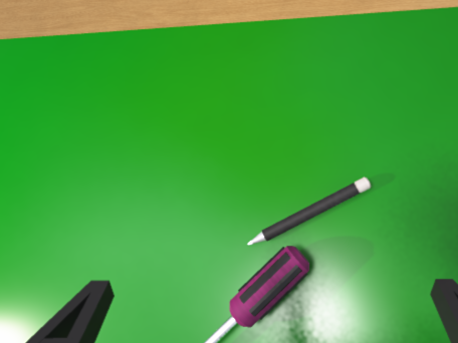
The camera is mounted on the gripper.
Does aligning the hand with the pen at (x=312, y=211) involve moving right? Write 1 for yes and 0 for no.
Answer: 1
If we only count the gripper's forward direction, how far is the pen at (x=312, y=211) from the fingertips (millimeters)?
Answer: Looking down the gripper's axis, the fingertips are behind the pen at (x=312, y=211) by 103 mm.
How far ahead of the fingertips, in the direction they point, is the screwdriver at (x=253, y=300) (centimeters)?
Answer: The forward distance from the fingertips along the gripper's axis to the screwdriver at (x=253, y=300) is 6.2 cm.
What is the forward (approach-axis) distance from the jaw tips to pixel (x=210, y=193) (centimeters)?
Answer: The approach depth from the fingertips to pixel (x=210, y=193) is about 13.3 cm.
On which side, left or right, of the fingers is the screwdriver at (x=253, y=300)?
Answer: From the hand's current position, the screwdriver at (x=253, y=300) is to the left.
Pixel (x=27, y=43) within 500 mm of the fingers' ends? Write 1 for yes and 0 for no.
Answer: 1
